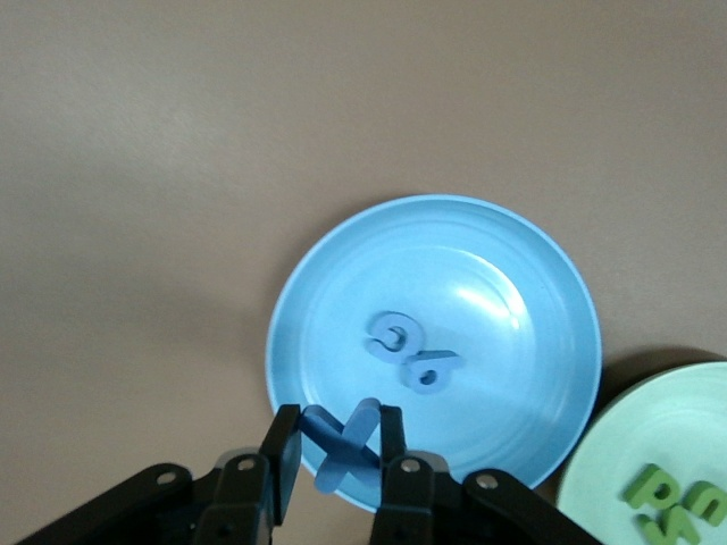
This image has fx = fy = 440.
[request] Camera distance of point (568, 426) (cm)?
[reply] 26.4cm.
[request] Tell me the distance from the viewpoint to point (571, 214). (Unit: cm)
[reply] 27.6cm.
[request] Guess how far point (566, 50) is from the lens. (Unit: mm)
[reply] 267mm.
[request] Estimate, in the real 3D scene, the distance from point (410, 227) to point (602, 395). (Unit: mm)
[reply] 170mm.
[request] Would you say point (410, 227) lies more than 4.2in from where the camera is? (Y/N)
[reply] Y.
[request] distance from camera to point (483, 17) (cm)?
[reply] 26.5cm.
